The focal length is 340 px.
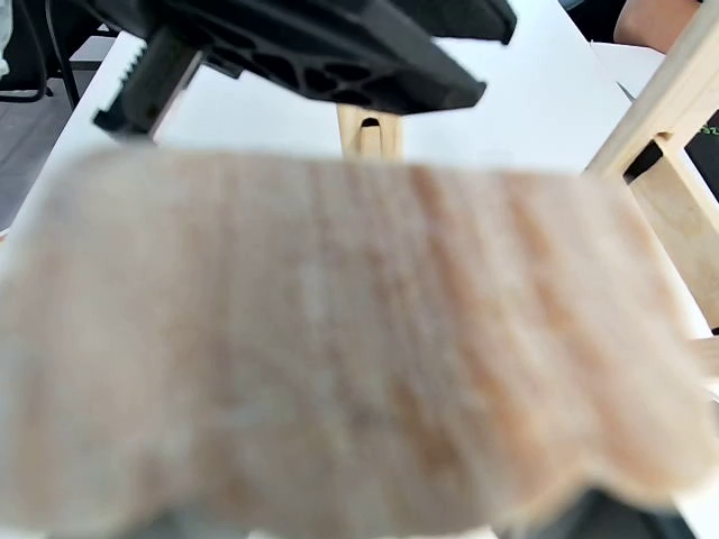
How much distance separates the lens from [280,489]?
5.8 cm

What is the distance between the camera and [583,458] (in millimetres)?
66

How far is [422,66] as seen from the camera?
0.079 metres

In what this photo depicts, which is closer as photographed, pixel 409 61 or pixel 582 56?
pixel 409 61

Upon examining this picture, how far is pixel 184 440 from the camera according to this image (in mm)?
61

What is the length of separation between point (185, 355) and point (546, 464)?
8.2 centimetres

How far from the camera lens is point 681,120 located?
178mm

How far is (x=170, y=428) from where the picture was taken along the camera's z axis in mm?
64

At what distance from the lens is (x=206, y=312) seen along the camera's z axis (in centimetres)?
9.6

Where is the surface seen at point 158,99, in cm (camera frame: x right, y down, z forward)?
(-5.6, -5.0, 9.2)

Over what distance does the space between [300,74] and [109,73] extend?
0.469 meters

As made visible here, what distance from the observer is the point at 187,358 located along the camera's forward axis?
0.276ft

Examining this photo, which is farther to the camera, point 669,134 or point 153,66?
point 669,134

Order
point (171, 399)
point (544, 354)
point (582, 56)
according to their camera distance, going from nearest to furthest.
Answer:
point (171, 399)
point (544, 354)
point (582, 56)

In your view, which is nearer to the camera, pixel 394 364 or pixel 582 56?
pixel 394 364

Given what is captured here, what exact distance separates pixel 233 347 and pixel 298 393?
0.023 m

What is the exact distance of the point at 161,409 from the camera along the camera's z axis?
7.0cm

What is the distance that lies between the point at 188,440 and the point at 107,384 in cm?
3.6

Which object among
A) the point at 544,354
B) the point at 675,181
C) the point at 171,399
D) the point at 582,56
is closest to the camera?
the point at 171,399

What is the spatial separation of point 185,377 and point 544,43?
668mm

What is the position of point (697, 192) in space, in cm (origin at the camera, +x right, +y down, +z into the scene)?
(16.0, -4.5, 16.4)

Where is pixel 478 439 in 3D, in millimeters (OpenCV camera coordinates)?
(21, 30, 66)

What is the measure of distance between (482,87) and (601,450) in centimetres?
8.4
